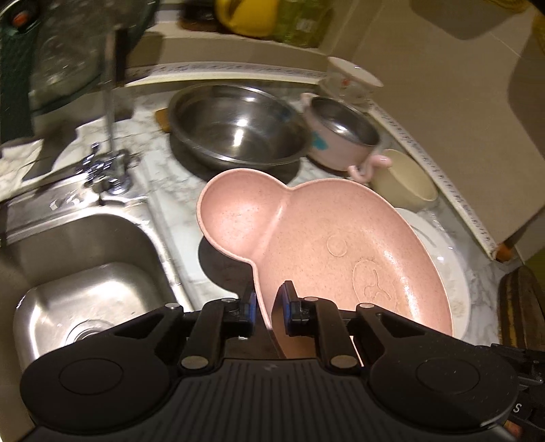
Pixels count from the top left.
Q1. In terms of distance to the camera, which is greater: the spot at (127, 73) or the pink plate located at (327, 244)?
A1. spot at (127, 73)

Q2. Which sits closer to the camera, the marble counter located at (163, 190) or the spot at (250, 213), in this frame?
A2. spot at (250, 213)

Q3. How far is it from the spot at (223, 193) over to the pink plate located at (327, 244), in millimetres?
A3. 87

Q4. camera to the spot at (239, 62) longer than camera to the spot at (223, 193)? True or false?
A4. True.

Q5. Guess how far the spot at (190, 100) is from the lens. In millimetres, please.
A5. 309

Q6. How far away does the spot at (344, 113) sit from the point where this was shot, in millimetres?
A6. 394

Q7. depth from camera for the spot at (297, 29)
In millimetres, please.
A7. 350

